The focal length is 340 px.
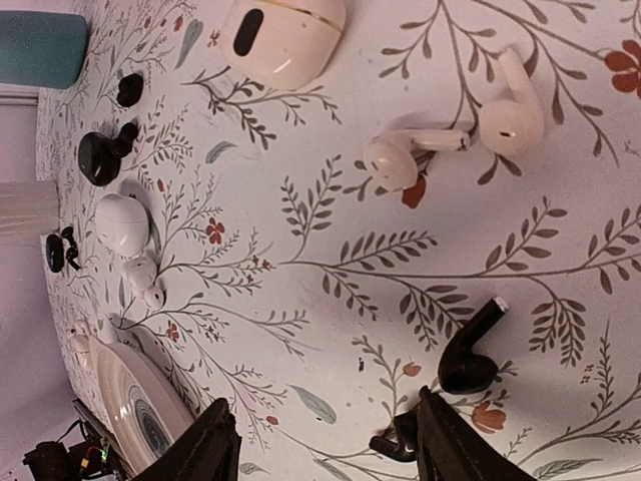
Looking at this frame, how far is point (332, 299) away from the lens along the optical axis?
4.95 inches

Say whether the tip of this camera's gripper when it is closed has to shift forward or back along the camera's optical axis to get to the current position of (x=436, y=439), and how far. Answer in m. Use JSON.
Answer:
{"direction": "back", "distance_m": 0.026}

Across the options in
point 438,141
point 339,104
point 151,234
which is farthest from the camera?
point 151,234

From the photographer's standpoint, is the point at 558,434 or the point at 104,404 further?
the point at 104,404

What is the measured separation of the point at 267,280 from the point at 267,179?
0.042 metres

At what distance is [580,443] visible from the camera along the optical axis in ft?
0.243

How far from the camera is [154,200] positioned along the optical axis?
19.9 centimetres

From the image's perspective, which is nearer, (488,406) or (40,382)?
(488,406)

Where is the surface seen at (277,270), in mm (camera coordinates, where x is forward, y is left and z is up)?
(140, 18, -13)

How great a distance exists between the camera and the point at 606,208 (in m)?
0.069

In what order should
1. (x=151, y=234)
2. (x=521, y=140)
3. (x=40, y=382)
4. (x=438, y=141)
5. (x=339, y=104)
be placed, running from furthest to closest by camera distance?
(x=40, y=382), (x=151, y=234), (x=339, y=104), (x=438, y=141), (x=521, y=140)

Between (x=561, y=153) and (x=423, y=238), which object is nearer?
(x=561, y=153)

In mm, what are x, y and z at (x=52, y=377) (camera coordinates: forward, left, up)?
(561, 608, -313)

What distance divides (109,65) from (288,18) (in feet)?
0.837

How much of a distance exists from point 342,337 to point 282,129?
84 mm

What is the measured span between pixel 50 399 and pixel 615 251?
0.924 metres

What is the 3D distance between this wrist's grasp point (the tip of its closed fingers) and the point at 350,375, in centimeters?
3.3

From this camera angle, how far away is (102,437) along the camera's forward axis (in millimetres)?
453

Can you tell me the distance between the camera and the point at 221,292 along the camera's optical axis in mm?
165

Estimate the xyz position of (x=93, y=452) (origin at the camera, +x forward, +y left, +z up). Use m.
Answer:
(0.409, 0.386, -0.362)

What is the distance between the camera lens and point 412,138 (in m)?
0.095

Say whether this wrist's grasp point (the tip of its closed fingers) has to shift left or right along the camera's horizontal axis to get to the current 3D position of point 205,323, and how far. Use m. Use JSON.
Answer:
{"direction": "left", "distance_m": 0.065}

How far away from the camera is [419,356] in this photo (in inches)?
4.22

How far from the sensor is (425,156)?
3.92 inches

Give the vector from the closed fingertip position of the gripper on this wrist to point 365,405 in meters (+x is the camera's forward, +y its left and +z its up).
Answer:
(0.028, -0.015, -0.013)

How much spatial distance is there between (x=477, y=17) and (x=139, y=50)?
0.235m

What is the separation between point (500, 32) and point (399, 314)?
9.6 centimetres
